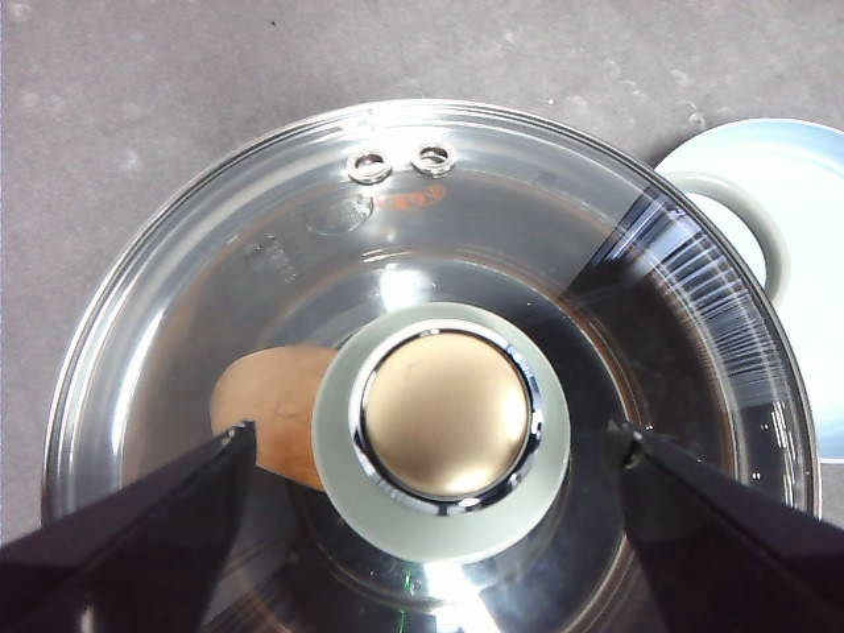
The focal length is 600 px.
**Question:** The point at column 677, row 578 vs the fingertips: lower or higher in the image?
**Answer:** The point at column 677, row 578 is lower in the image.

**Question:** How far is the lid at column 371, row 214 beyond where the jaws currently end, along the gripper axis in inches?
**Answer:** It's 4.8 inches.

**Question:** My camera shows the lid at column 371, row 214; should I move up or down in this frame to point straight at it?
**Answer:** Should be up.

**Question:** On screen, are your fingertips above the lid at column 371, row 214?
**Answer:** No.

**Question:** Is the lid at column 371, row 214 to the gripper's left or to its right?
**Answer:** It's left for the lid at column 371, row 214.

